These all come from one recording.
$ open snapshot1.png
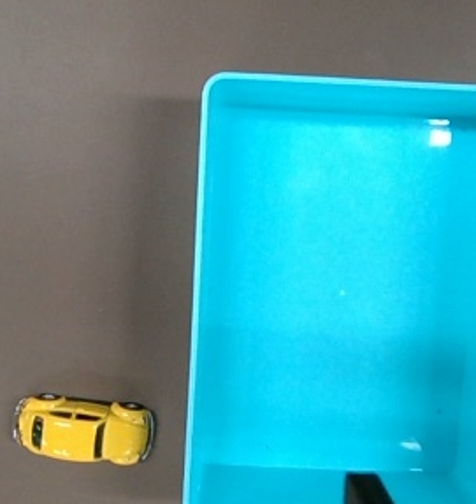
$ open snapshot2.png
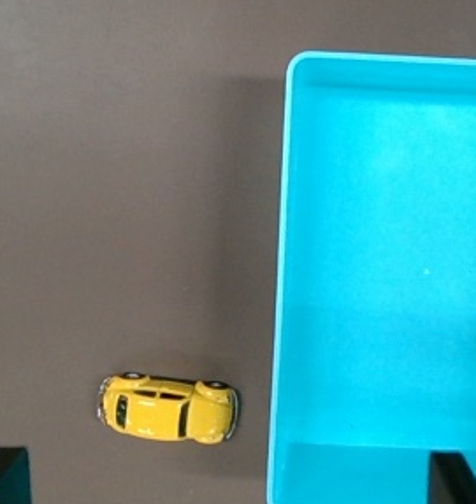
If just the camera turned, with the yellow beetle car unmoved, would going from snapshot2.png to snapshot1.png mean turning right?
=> Yes.
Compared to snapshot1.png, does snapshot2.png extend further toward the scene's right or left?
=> Left.
